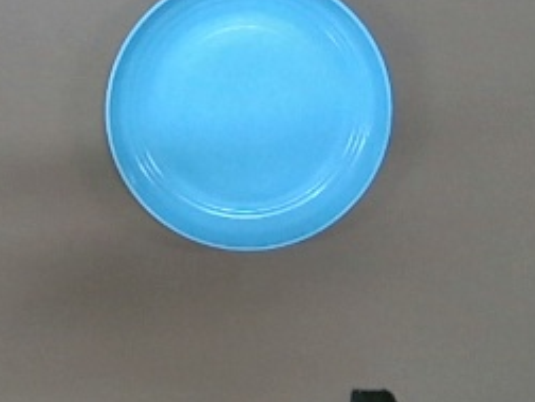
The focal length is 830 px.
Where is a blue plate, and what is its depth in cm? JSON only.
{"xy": [247, 86], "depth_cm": 58.5}
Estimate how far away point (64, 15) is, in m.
0.585
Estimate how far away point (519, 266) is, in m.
0.609
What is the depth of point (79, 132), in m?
0.599
